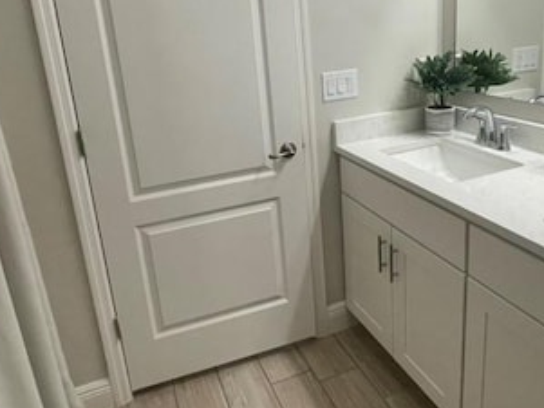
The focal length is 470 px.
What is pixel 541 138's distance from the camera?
1.61 metres

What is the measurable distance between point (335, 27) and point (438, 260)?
95 cm

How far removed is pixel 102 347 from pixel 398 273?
3.68ft

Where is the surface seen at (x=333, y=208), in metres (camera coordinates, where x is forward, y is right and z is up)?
(2.03, 0.27, -0.01)

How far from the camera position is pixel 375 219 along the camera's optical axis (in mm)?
1761

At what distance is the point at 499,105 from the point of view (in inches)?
70.0

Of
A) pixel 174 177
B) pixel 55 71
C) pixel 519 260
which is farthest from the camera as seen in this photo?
pixel 174 177

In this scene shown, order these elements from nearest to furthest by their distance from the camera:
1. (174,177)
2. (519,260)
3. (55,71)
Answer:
(519,260) → (55,71) → (174,177)

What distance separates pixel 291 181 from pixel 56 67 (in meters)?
0.94

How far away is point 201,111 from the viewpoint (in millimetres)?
1684

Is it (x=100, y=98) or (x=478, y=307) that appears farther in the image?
(x=100, y=98)

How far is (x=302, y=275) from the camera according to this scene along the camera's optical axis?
207 centimetres

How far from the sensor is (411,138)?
195 cm

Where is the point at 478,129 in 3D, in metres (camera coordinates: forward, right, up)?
(1.82, 0.82, 0.31)

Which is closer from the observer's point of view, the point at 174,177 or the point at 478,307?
the point at 478,307

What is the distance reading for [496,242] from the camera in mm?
1191

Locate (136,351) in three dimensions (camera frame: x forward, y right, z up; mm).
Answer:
(1925, -511, -541)

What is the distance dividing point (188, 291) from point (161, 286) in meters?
0.11

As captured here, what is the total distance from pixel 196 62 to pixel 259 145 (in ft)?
1.30

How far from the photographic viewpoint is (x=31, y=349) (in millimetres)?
1426

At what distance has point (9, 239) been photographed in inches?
50.9

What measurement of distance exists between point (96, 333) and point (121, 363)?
0.16 meters
